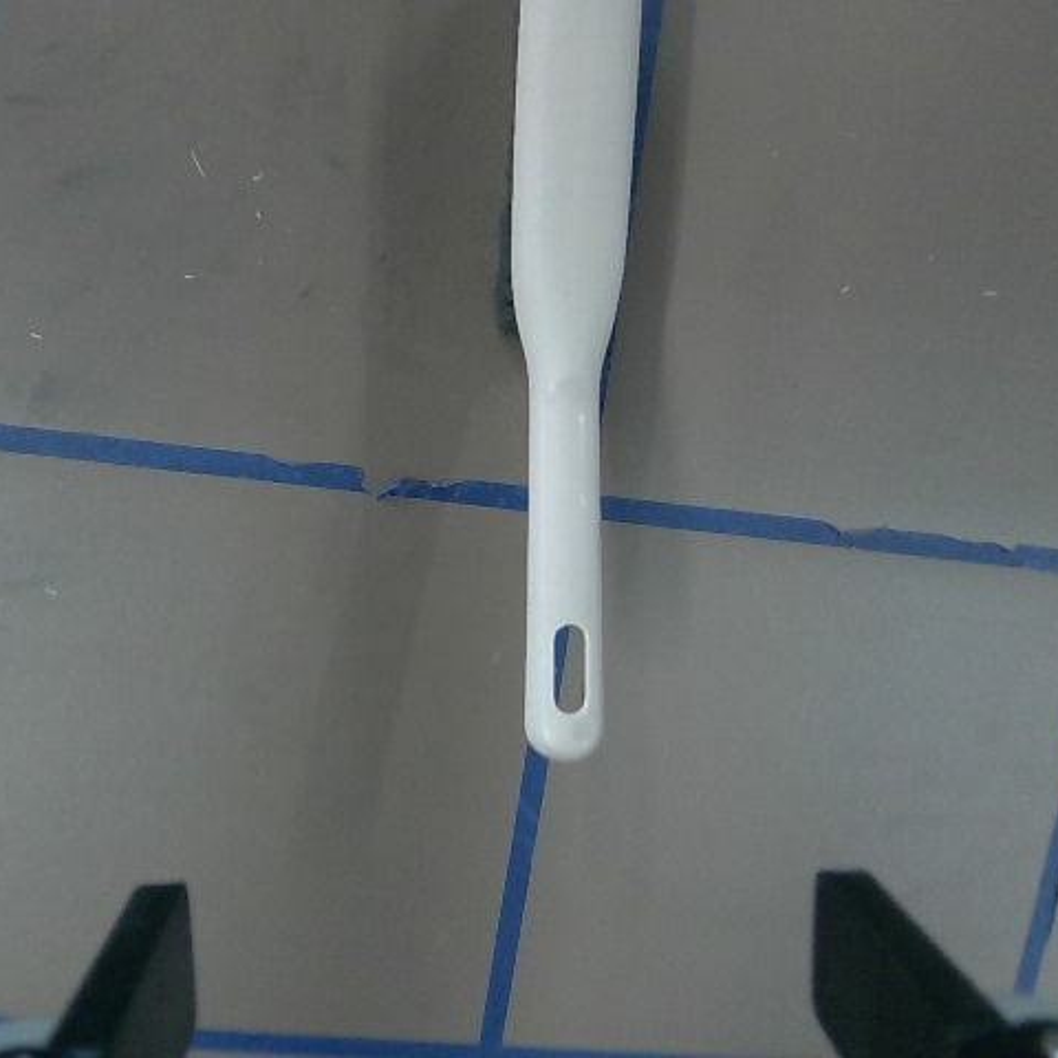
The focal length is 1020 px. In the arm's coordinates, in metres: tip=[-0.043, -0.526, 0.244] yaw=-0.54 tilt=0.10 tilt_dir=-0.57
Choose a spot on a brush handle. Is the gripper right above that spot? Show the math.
Brush handle: pixel (563, 468)
Spot straight below the gripper: (390, 615)
Offset right in the picture ≈ 0.052 m
Offset up in the picture ≈ 0.059 m
Picture right, in the arm's axes = (cos(yaw), sin(yaw)) = (cos(-0.54), sin(-0.54)) = (0.858, -0.514)
Picture up, in the arm's axes = (-sin(yaw), cos(yaw)) = (0.514, 0.858)
Move = offset right × picture right + offset up × picture up = 0.052 × (0.858, -0.514) + 0.059 × (0.514, 0.858) = (0.075, 0.024) m
New position = tip + move = (-0.043, -0.526) + (0.075, 0.024) = (0.032, -0.502) m
Distance to move = √(0.075² + 0.024²) = 0.079 m
Lined up (within 0.02 m)? 0.079 ≥ 0.02, so no
